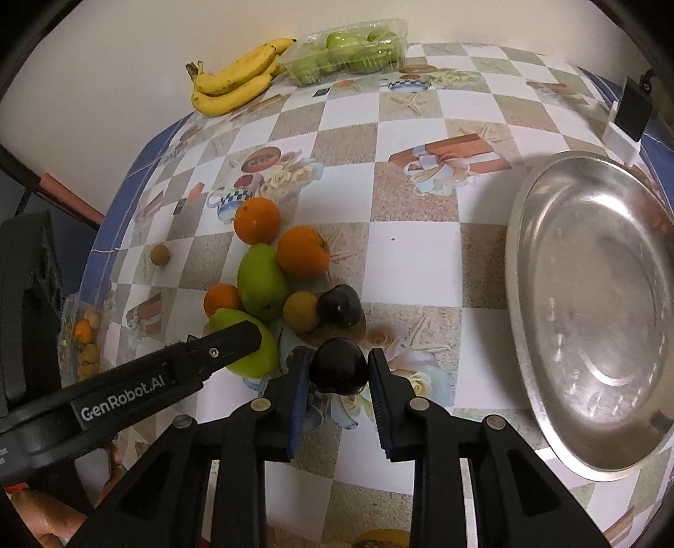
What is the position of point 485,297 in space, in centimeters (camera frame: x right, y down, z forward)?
(9.4, 0.5, 14.3)

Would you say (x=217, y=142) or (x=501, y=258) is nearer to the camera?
(x=501, y=258)

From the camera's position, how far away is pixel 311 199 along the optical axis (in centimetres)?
21.2

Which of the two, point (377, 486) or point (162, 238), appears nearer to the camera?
point (377, 486)

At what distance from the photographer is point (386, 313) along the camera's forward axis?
162mm

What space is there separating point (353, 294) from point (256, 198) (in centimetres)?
11.4

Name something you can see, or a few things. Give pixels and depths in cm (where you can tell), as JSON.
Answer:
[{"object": "dark plum", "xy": [339, 366], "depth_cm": 11.2}, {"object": "table", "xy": [417, 236], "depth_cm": 17.0}, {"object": "silver tray", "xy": [590, 312]}]

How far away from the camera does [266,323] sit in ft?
0.584

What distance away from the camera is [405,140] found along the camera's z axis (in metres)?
0.199

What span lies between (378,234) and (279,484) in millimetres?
198

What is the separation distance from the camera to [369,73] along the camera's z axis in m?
0.257

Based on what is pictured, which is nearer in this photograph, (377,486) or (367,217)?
(377,486)

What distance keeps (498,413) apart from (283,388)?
0.125m

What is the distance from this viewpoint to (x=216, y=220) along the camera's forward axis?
0.250m

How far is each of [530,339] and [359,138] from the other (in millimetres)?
220

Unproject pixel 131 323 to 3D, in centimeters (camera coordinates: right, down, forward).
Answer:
(-27.0, 4.4, 26.0)

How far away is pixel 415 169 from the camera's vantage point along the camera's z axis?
18.6 cm

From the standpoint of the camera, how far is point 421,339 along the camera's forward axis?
0.492 ft
